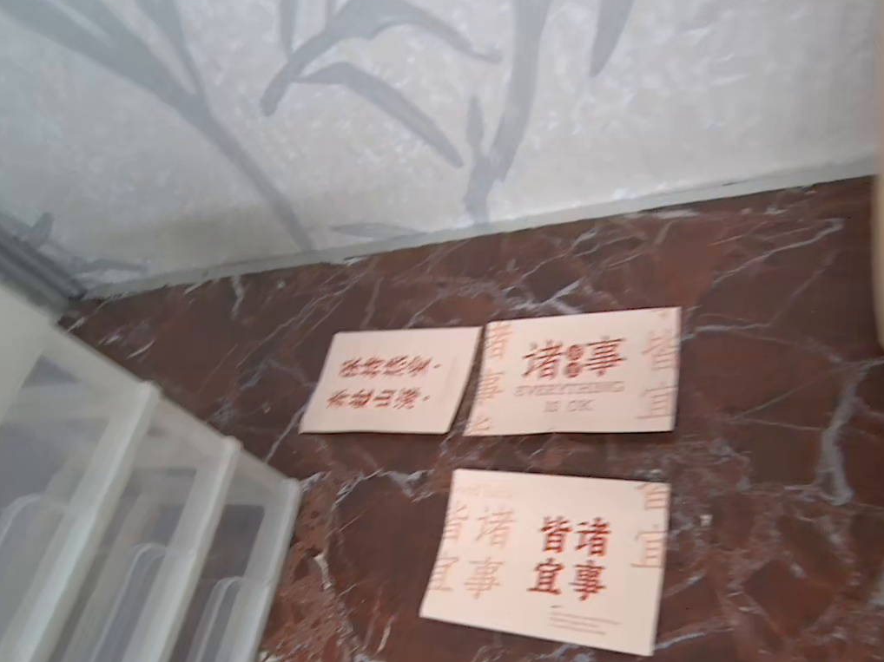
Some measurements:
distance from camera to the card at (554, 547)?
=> Close to 36.1 cm.
